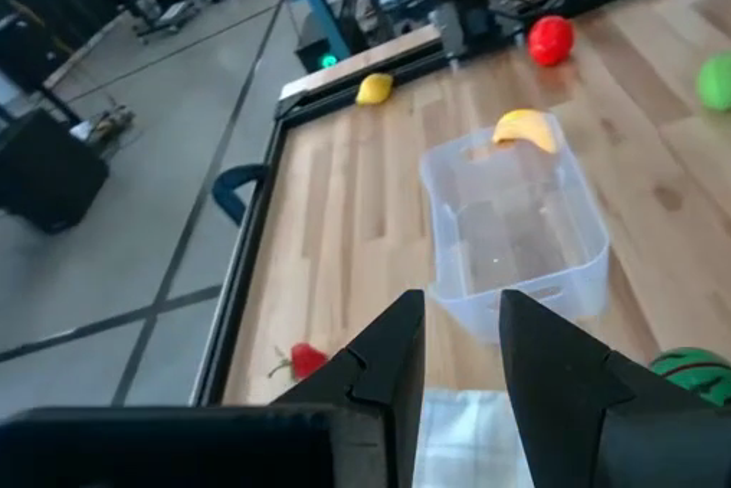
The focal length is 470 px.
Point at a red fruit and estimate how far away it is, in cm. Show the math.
Position in the image: (550, 39)
Edges: (551, 16), (551, 65)
Size in the image = 65 - 16 = 49 px
Actual size ≈ 6.3 cm
Depth = focal length · actual size / size in the image = 470 · 6.3 / 49 = 60.4 cm
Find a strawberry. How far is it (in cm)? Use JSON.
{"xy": [298, 360], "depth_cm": 45.5}
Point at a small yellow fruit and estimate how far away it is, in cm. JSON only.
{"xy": [374, 89], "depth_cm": 75.5}
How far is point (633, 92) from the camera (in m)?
0.554
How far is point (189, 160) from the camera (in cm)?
327.2
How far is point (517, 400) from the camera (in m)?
0.093
